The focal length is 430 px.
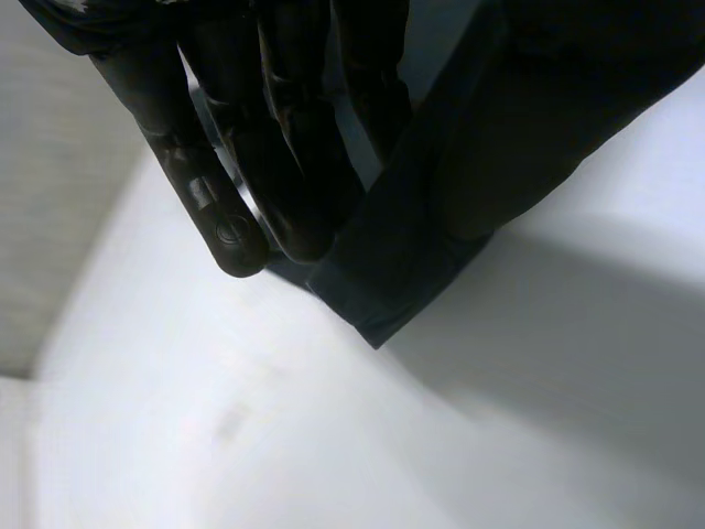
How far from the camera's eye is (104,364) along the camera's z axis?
1.573 feet

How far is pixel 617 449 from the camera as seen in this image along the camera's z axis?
0.14 m

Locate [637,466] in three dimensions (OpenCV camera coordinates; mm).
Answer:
(89, 62, 134)

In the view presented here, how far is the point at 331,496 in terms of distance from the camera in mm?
205

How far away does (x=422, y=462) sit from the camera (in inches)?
7.12

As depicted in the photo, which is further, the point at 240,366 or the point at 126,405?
the point at 126,405

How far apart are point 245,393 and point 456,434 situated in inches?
6.13

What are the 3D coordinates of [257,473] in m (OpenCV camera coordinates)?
(-0.055, 0.117, 0.246)

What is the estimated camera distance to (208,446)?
0.29 meters

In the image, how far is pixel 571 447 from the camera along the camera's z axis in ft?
0.48

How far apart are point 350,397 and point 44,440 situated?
51.4 cm

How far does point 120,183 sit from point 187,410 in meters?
0.54

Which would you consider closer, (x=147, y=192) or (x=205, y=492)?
(x=205, y=492)

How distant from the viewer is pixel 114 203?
71.7 cm

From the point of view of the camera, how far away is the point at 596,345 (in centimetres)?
15.3

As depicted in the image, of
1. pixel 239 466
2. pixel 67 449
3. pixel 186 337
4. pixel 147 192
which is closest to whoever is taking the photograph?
pixel 239 466

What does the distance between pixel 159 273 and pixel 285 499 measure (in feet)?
1.04

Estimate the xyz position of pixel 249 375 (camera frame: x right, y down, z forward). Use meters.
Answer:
(-0.069, 0.071, 0.286)

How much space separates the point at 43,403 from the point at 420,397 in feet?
2.09

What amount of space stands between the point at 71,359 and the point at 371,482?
0.56 meters

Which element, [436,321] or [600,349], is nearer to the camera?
[600,349]

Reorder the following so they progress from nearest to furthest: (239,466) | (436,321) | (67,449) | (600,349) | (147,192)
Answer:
(600,349) < (436,321) < (239,466) < (67,449) < (147,192)

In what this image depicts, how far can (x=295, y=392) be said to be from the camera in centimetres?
25.0
